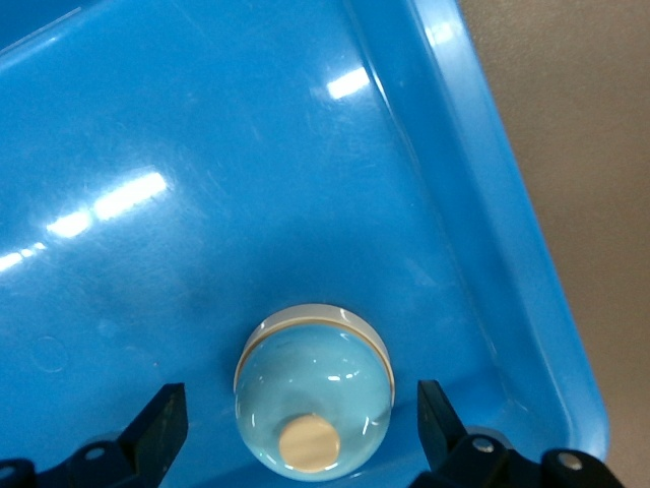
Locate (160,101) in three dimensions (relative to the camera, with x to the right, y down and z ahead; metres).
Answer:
(-0.062, -0.054, 0.145)

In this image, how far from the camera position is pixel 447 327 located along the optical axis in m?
0.162

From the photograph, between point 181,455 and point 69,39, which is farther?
point 181,455

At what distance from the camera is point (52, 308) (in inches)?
6.41

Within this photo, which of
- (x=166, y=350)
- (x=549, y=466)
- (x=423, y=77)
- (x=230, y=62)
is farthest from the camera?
(x=166, y=350)

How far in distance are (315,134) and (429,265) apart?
68 mm

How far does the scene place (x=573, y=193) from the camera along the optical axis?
0.500 feet

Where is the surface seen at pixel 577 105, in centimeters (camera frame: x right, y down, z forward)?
(9.4, -5.3, 14.6)

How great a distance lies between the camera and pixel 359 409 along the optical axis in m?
0.134

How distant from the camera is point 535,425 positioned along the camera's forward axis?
0.152 m

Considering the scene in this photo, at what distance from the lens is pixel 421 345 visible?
0.538 ft

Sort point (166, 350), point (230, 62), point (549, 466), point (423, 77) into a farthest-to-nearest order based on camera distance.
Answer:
point (166, 350) > point (230, 62) > point (423, 77) > point (549, 466)

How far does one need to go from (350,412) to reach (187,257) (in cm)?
8.6

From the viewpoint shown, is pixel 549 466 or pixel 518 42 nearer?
pixel 549 466

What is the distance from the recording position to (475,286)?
0.494ft

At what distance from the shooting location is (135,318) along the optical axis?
163mm

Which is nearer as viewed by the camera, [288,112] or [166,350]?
[288,112]

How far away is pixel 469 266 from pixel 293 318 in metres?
0.070

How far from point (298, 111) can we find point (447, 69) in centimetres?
5.5

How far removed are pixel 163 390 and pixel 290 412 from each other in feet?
0.156

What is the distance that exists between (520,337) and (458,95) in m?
0.086

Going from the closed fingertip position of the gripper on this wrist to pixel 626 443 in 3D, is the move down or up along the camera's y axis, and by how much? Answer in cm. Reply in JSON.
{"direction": "down", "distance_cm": 2.9}

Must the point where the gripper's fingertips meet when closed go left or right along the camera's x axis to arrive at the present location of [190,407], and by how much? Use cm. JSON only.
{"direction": "left", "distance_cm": 4.9}

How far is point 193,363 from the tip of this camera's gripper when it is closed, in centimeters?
4.7

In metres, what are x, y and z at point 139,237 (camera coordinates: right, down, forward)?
(-0.075, -0.003, 0.156)

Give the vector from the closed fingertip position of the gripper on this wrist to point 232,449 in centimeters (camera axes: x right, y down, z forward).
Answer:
(-3.2, 3.2, 1.2)

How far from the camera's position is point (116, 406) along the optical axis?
0.171 meters
